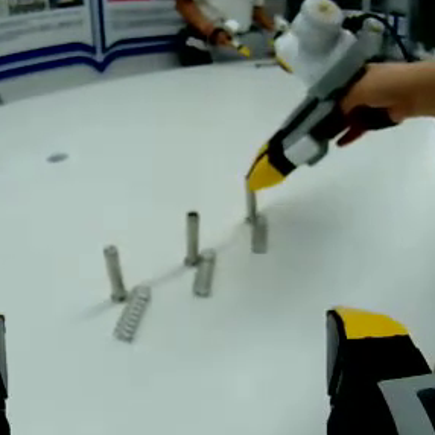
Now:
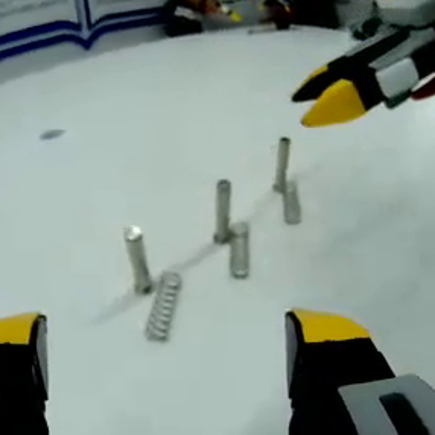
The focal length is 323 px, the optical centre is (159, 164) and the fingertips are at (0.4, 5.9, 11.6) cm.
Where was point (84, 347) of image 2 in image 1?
[62, 342]
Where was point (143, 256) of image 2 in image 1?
[119, 270]
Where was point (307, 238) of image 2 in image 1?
[271, 265]
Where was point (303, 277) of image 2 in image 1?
[259, 299]
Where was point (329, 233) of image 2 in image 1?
[292, 262]
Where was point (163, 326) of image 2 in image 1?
[130, 330]
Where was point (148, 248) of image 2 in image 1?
[124, 264]
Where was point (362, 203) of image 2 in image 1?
[327, 236]
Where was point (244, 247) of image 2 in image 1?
[209, 270]
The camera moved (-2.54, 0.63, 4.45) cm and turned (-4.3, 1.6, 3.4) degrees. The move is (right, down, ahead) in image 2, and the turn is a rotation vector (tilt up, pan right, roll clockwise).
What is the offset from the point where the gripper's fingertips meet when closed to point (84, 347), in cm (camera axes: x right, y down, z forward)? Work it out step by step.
In image 1: (62, 342)
Lens distortion: too large to triangulate
Estimated depth ≈ 19.0 cm
Right of the camera ≈ -5.1 cm
Down from the camera ≈ 12.4 cm
From the fingertips = (right, down, depth) − fingertips = (-5.1, 12.4, 19.0) − (0.4, 5.9, 11.6) = (-5.5, 6.5, 7.4) cm
Would closing now pinch that exact spot? no
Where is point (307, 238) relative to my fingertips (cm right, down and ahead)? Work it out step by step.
In image 1: (271, 265)
Lens distortion: too large to triangulate
Estimated depth ≈ 25.9 cm
Right of the camera ≈ 13.1 cm
Down from the camera ≈ 6.5 cm
From the fingertips = (right, down, depth) − fingertips = (13.1, 6.5, 25.9) − (0.4, 5.9, 11.6) = (12.7, 0.6, 14.3) cm
Would closing now pinch that exact spot? no
